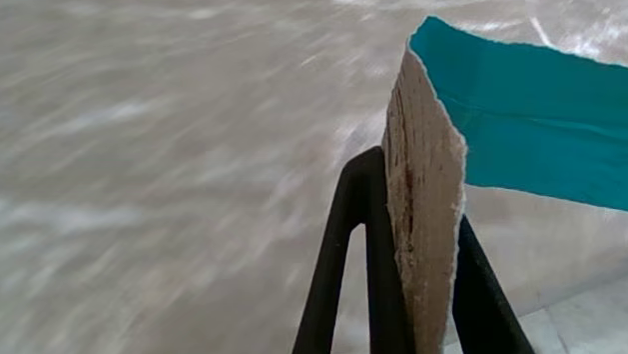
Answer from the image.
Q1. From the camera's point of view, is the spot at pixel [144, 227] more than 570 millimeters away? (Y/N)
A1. N.

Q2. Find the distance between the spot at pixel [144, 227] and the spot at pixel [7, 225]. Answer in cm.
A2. 4.9 centimeters.

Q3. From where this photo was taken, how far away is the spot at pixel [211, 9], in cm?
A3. 28.1 centimeters.

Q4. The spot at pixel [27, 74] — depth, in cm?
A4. 26.8 centimeters.

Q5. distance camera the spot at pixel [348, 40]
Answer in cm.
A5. 27.3 centimeters.

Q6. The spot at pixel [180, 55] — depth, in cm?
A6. 27.1 centimeters.

